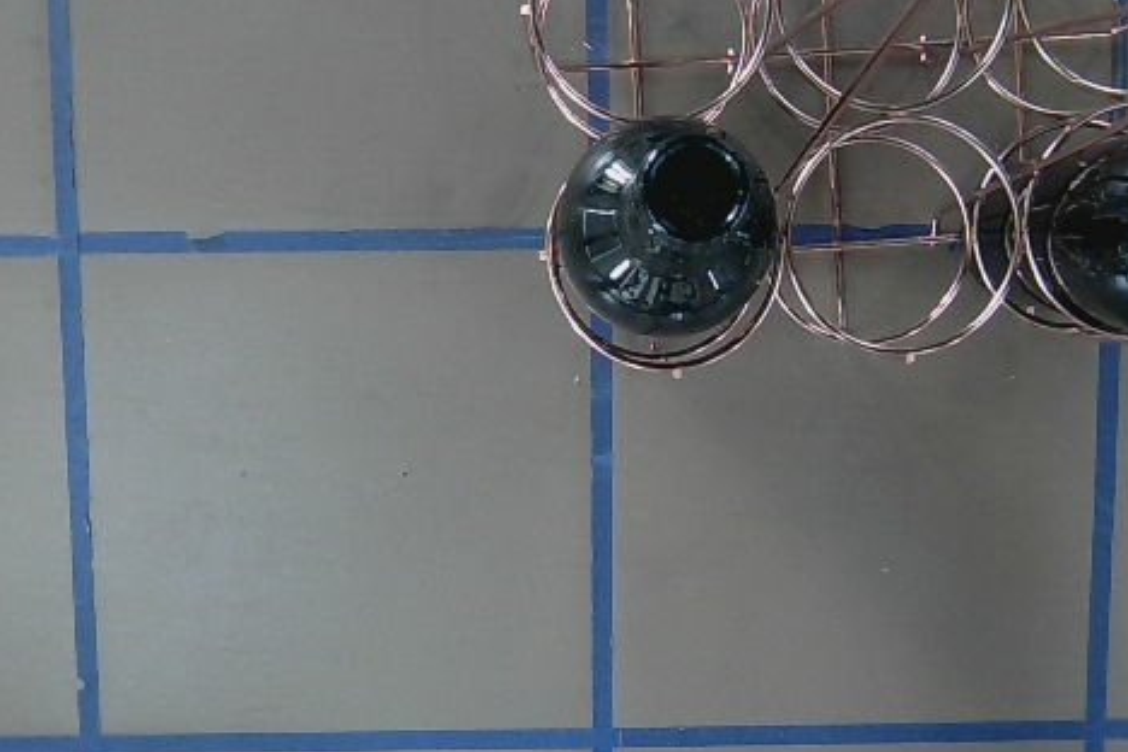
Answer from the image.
The breadth of the bottle at x=666, y=218 is about 2.8 inches.
The range from the camera to the bottle at x=666, y=218 is 10.3 inches.
